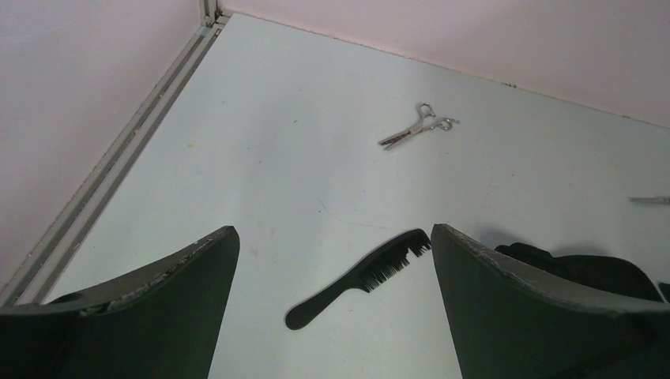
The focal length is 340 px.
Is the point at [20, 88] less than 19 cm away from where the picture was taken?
no
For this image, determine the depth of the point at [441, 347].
It's 35.7 cm away.
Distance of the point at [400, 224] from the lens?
It's 43.7 cm away.
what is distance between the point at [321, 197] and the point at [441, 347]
Somewhere around 22.0 cm.
